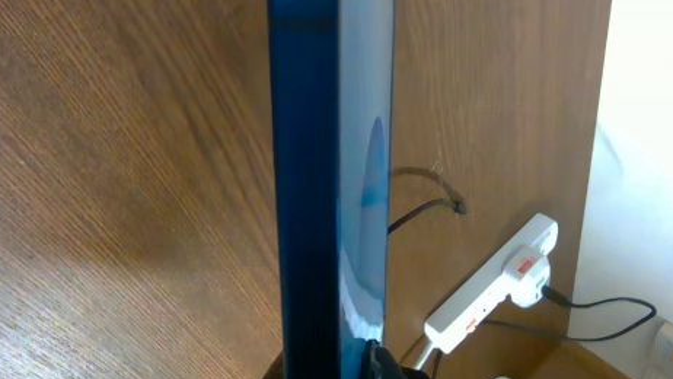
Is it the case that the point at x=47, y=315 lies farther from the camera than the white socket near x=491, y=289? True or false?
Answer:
false
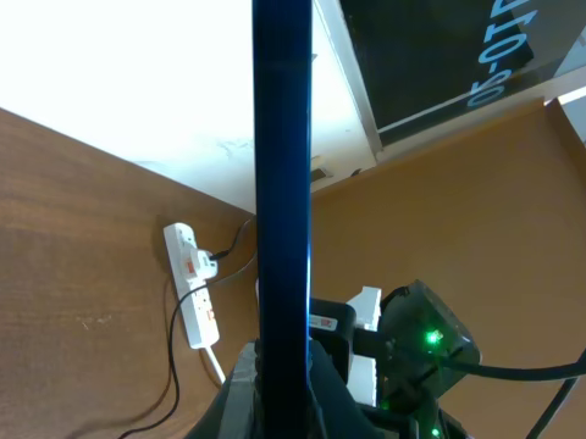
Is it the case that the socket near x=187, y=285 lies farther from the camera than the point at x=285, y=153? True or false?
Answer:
true
